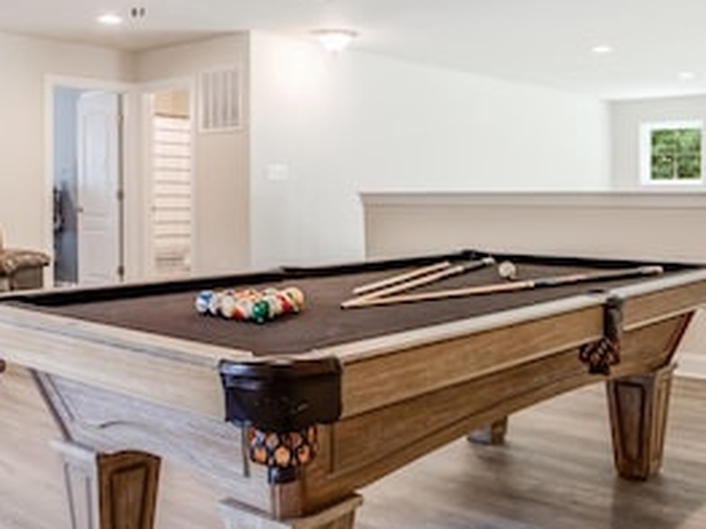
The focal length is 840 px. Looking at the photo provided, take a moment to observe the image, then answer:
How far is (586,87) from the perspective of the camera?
9.55m

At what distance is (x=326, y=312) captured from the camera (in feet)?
7.57

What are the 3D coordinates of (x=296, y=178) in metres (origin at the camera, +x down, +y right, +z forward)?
(-0.71, -0.44, 6.79)

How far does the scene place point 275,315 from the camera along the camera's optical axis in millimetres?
2215

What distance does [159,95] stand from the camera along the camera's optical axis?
8.04m

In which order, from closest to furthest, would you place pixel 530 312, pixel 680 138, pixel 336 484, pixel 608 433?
pixel 336 484
pixel 530 312
pixel 608 433
pixel 680 138

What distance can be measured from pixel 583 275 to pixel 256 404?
1.93 meters

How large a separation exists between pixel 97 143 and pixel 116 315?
6.06 m

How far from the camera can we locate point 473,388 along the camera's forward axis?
6.56ft

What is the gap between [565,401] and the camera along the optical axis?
13.8ft

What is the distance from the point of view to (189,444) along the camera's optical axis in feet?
5.95

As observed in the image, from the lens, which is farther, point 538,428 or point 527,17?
point 527,17

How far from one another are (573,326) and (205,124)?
5.14 m

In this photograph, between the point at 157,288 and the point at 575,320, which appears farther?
the point at 157,288

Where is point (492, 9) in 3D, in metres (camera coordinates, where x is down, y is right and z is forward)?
(-1.75, 0.96, 5.57)

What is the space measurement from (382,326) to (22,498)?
173 cm

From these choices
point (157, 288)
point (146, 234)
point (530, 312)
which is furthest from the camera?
point (146, 234)

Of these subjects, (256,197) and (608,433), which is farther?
(256,197)

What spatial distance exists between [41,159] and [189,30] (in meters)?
1.69

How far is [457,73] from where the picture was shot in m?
8.33

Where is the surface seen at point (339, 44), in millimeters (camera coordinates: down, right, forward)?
(-1696, -90, 6340)

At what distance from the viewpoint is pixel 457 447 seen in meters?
3.57

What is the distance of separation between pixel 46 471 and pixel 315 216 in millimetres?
3920
